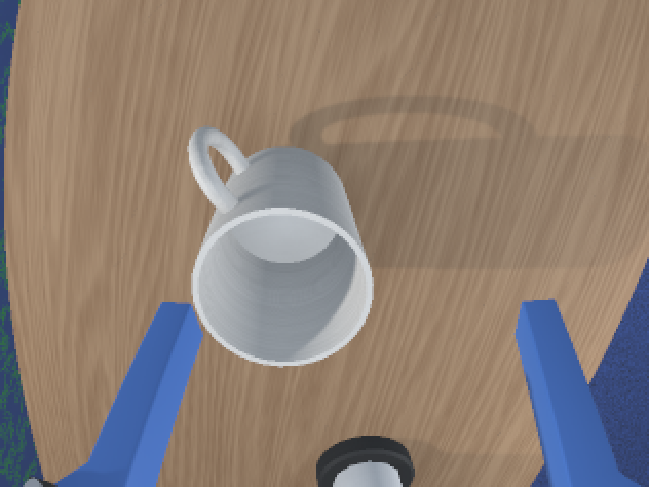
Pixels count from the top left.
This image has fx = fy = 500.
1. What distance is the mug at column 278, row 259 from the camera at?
342 mm
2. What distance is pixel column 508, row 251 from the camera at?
357 mm
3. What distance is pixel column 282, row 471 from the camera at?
437 mm
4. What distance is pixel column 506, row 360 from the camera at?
401 mm
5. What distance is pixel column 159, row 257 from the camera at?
341 mm
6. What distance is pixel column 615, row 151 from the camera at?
329 mm
